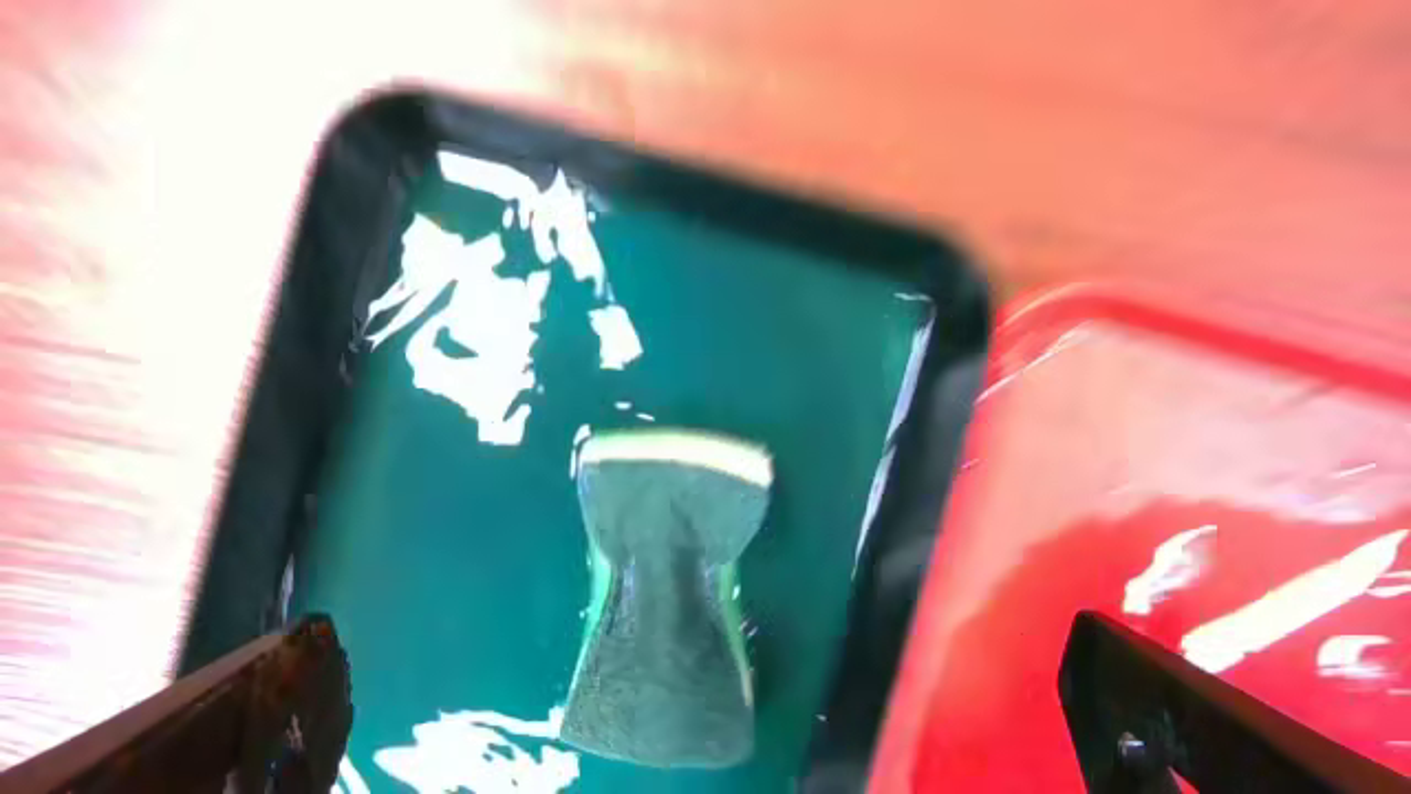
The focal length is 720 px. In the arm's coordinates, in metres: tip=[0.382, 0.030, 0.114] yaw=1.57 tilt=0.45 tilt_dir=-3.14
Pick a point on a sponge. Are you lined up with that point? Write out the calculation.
Sponge: at (673, 484)
Where the gripper would land: (703, 518)
Error right in the image ≈ -0.009 m
Error up in the image ≈ 0.010 m
Image right, in the arm's axes = (cos(yaw), sin(yaw)) = (cos(1.57), sin(1.57)) = (0.001, 1.000)
Image up, in the arm's axes = (-sin(yaw), cos(yaw)) = (-1.000, 0.001)
Move = error right * image right + error up * image up = -0.009 * (0.001, 1.000) + 0.010 * (-1.000, 0.001) = (-0.010, -0.009) m
New position = tip + move = (0.382, 0.030) + (-0.010, -0.009) = (0.372, 0.021) m
Length of the move = sqrt((-0.010)^2 + (-0.009)^2) = 0.013 m
Lined up (within 0.02 m)? 0.013 < 0.02, so yes
